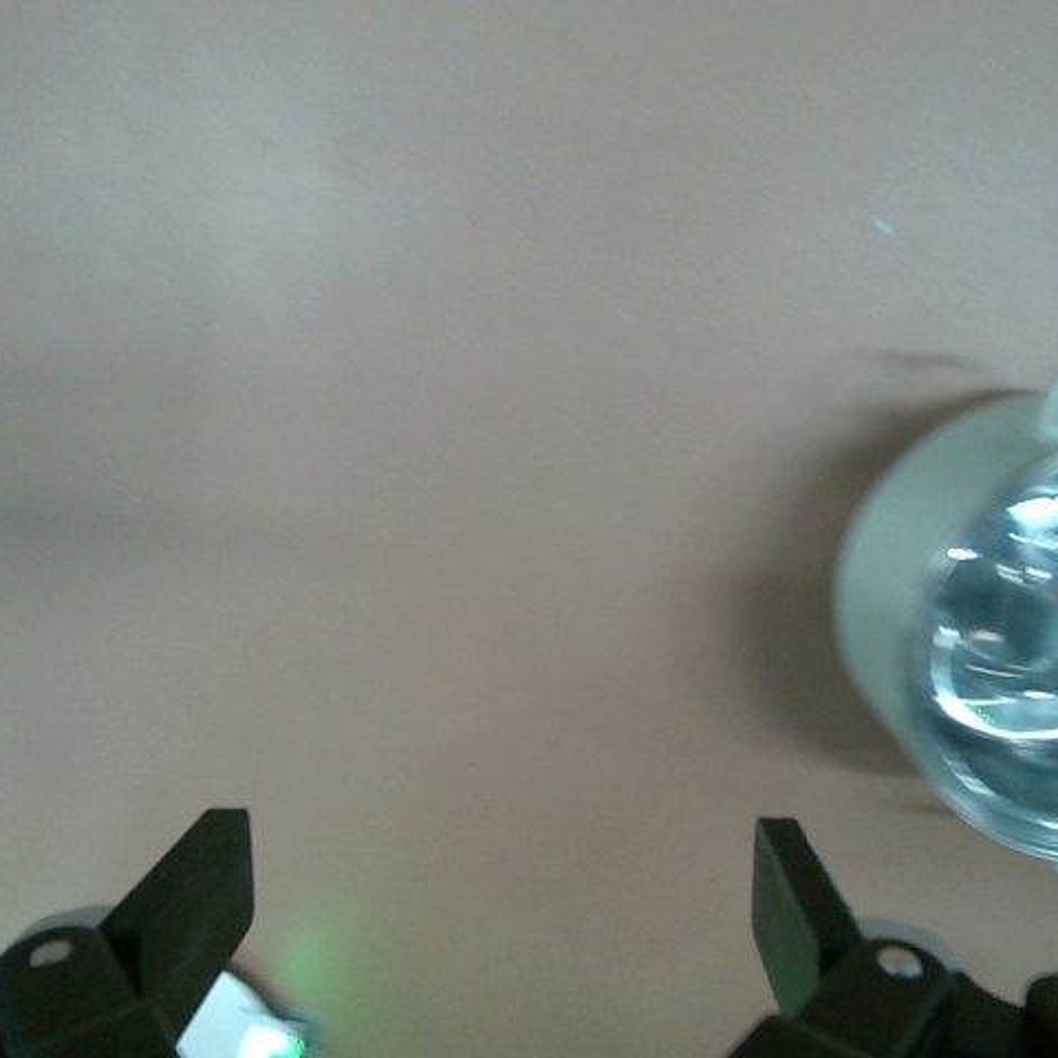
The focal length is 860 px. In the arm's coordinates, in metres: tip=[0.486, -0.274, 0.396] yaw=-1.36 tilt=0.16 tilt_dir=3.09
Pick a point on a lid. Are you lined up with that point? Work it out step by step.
Lid: pixel (1032, 660)
Spot straight below the gripper: (566, 484)
Error right in the picture ≈ 0.267 m
Error up in the picture ≈ -0.090 m
Picture right, in the arm's axes = (cos(yaw), sin(yaw)) = (cos(-1.36), sin(-1.36)) = (0.209, -0.978)
Picture up, in the arm's axes = (-sin(yaw), cos(yaw)) = (0.978, 0.209)
Move = error right · picture right + error up · picture up = 0.267 · (0.209, -0.978) + (-0.090) · (0.978, 0.209) = (-0.032, -0.280) m
New position = tip + move = (0.486, -0.274) + (-0.032, -0.280) = (0.454, -0.554) m
Length of the move = √((-0.032)² + (-0.280)²) = 0.282 m
Lined up (within 0.02 m)? 0.282 ≥ 0.02, so no
